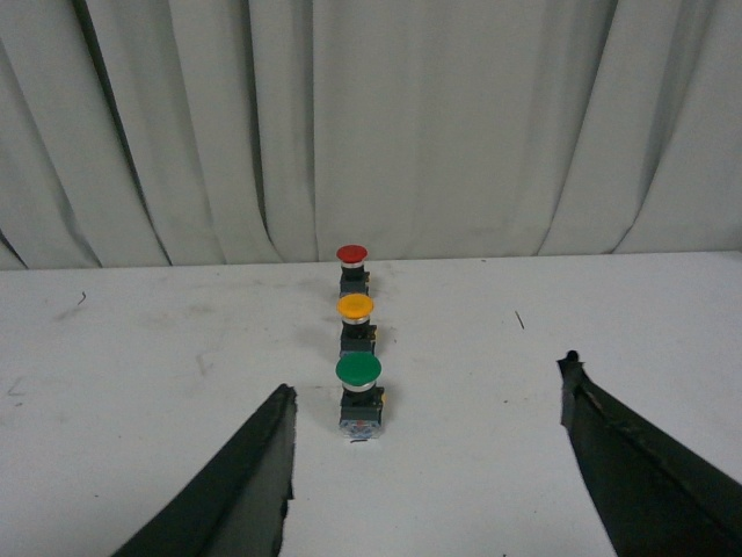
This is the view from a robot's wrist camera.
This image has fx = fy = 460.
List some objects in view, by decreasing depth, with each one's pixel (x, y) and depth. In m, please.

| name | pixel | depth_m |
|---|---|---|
| gray curtain | [133, 132] | 0.567 |
| red push button | [348, 254] | 0.563 |
| yellow push button | [353, 308] | 0.459 |
| green push button | [354, 369] | 0.383 |

